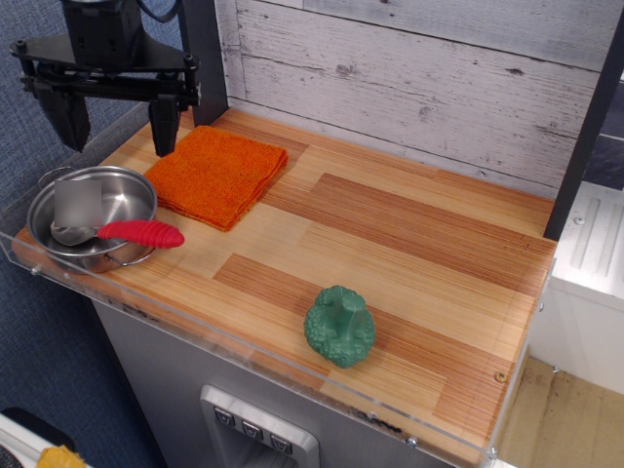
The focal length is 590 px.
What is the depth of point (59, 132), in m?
0.36
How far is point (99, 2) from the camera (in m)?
0.29
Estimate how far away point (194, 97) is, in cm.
34.8
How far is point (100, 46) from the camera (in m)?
0.31
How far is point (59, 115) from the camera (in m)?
0.35
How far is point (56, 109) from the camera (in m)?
0.34
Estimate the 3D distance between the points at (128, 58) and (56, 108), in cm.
5.6
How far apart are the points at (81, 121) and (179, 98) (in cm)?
7.1
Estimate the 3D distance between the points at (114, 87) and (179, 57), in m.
0.04
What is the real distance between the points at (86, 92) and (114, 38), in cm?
4.9
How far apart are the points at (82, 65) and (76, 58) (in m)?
0.004
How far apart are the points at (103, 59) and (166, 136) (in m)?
0.06
